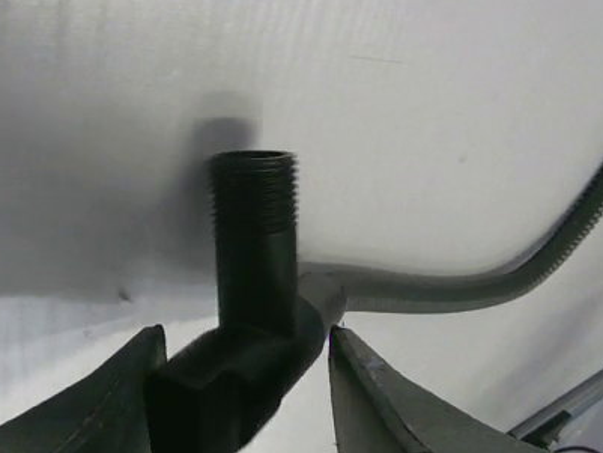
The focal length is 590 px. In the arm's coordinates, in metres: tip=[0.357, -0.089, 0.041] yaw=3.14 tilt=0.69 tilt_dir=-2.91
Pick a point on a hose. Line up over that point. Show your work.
Hose: pixel (373, 291)
Going straight down, the gripper lands at: (179, 272)
Gap right in the picture ≈ 0.079 m
Gap up in the picture ≈ -0.048 m
Picture right, in the arm's axes = (cos(yaw), sin(yaw)) = (cos(3.14), sin(3.14)) = (-1.000, 0.002)
Picture up, in the arm's axes = (-sin(yaw), cos(yaw)) = (-0.002, -1.000)
Move = gap right × picture right + gap up × picture up = 0.079 × (-1.000, 0.002) + (-0.048) × (-0.002, -1.000) = (-0.079, 0.048) m
New position = tip + move = (0.357, -0.089) + (-0.079, 0.048) = (0.278, -0.041) m
Length of the move = √((-0.079)² + 0.048²) = 0.092 m
Lined up to begin with (within 0.02 m)? 0.092 ≥ 0.02, so no
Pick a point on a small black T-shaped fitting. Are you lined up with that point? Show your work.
Small black T-shaped fitting: pixel (215, 393)
Going straight down, the gripper lands at: (179, 272)
Gap right in the picture ≈ -0.025 m, after correcting for the viewing angle (in raw pixels, the point is right of the landing spot)
Gap up in the picture ≈ 0.024 m, after correcting for the viewing angle (in raw pixels, the point is below the landing spot)
Picture right, in the arm's axes = (cos(yaw), sin(yaw)) = (cos(3.14), sin(3.14)) = (-1.000, 0.002)
Picture up, in the arm's axes = (-sin(yaw), cos(yaw)) = (-0.002, -1.000)
Move = gap right × picture right + gap up × picture up = -0.025 × (-1.000, 0.002) + 0.024 × (-0.002, -1.000) = (0.025, -0.024) m
New position = tip + move = (0.357, -0.089) + (0.025, -0.024) = (0.382, -0.113) m
Length of the move = √(0.025² + (-0.024)²) = 0.035 m
Lined up (within 0.02 m)? 0.035 ≥ 0.02, so no
